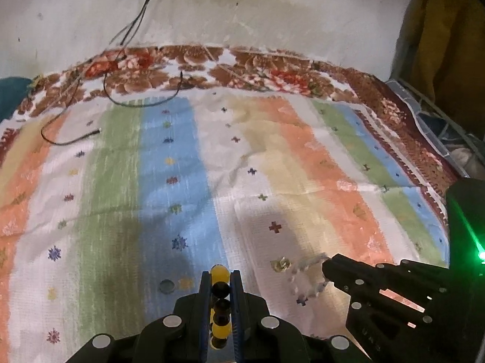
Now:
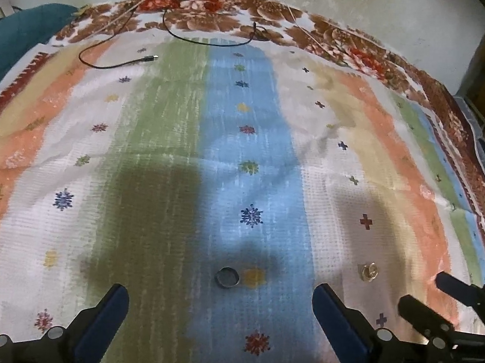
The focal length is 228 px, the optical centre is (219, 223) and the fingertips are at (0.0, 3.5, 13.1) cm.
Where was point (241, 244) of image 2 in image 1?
[175, 263]
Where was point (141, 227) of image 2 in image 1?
[108, 263]
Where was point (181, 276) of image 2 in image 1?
[137, 289]
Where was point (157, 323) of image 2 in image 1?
[126, 321]
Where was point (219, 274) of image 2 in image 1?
[161, 285]
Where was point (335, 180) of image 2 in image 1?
[244, 202]
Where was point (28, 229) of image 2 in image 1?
[32, 277]
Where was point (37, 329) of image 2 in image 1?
[49, 343]
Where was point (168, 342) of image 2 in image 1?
[134, 332]
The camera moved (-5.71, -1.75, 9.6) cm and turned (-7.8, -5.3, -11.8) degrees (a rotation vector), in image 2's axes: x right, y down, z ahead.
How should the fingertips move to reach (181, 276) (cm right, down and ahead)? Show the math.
Same point in image 1: (137, 289)
Lens distortion: too large to triangulate
Depth by eye ≈ 18.1 cm
Right of the camera = (x - centre x) * depth / focal length = (181 - 219) * 18.1 / 228 = -3.0 cm
Down from the camera = (y - centre y) * depth / focal length = (276 - 223) * 18.1 / 228 = 4.2 cm
Offset = (right, down, depth) - fingertips = (-3.0, 4.2, 18.1) - (0.0, 3.5, 13.1) = (-3.0, 0.7, 5.0) cm
Between the fingers? no
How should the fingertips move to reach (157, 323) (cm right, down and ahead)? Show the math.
Same point in image 1: (126, 321)
Lens distortion: too large to triangulate
Depth by eye ≈ 16.1 cm
Right of the camera ≈ -4.8 cm
Down from the camera ≈ 7.8 cm
Offset = (right, down, depth) - fingertips = (-4.8, 7.8, 16.1) - (0.0, 3.5, 13.1) = (-4.8, 4.3, 3.0) cm
Between the fingers? no
